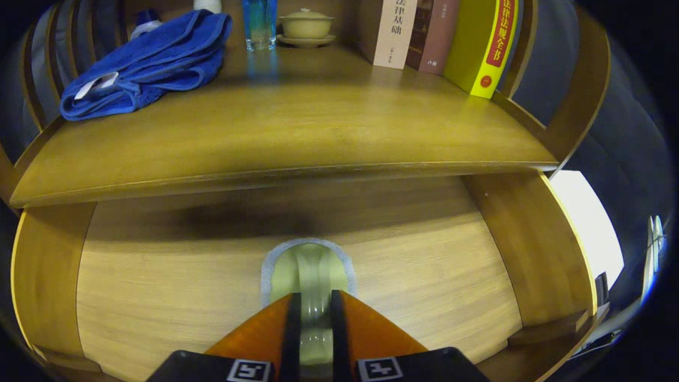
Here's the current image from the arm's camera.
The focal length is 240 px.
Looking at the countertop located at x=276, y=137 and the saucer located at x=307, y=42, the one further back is the saucer.
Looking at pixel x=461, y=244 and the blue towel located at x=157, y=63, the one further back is pixel x=461, y=244.
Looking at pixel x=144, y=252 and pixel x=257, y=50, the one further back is pixel x=257, y=50.
